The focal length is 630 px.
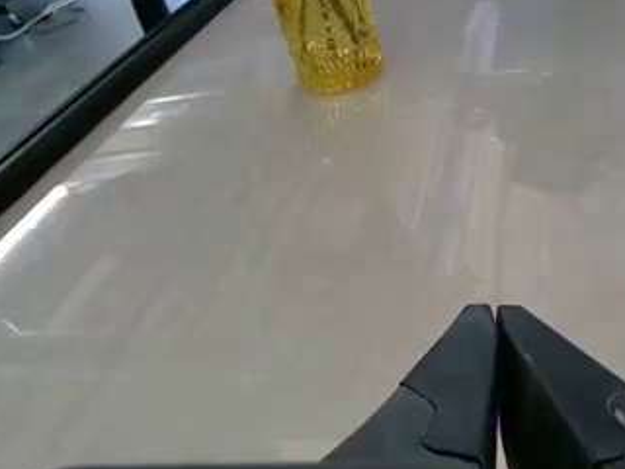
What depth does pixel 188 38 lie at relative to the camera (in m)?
0.600

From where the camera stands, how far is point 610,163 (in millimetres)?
306

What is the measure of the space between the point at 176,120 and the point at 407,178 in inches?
7.95

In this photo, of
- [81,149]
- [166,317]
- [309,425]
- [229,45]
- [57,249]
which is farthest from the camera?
[229,45]

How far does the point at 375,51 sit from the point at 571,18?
0.494 feet

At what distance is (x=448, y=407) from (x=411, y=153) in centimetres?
30.4

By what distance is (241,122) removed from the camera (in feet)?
1.465

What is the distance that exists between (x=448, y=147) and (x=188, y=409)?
19.6cm

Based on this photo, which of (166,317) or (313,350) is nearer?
(313,350)

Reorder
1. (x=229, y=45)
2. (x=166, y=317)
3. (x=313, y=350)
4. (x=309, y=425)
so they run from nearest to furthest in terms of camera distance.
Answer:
1. (x=309, y=425)
2. (x=313, y=350)
3. (x=166, y=317)
4. (x=229, y=45)

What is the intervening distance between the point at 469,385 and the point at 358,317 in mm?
203

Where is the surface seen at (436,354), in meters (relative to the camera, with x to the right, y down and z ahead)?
(0.017, 0.016, 0.084)

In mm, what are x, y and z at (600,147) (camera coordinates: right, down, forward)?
(153, -47, 317)

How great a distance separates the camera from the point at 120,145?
46.4 centimetres

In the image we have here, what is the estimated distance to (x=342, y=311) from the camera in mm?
280

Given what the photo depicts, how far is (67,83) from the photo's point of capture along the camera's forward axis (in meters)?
2.924

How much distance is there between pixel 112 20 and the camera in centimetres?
349.5

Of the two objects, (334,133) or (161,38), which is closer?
(334,133)

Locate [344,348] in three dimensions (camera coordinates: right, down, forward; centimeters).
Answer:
(1.4, 4.7, 26.4)

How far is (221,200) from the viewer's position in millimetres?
376

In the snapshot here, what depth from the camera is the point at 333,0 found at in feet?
1.341

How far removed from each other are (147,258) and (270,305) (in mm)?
87

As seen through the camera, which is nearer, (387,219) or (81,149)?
(387,219)
